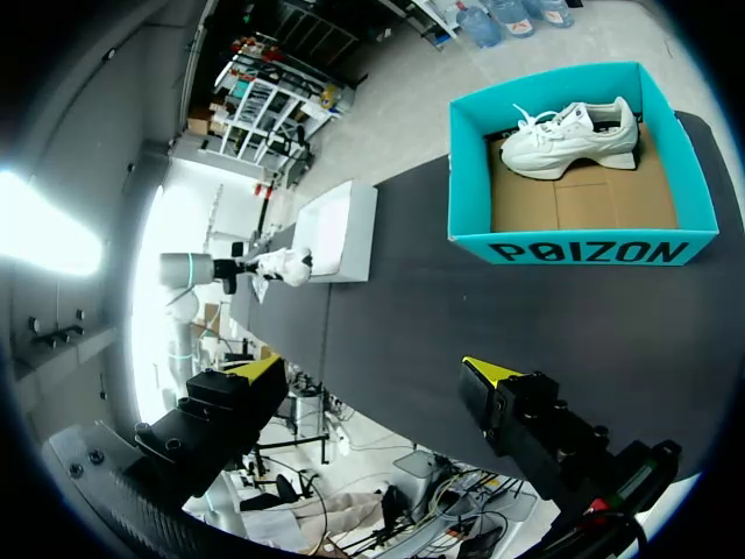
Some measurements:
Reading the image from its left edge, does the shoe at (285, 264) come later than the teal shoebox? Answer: no
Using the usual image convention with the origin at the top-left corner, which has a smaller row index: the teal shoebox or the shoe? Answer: the teal shoebox
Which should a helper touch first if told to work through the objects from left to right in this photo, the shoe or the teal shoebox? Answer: the shoe
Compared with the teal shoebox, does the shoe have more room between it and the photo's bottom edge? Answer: no
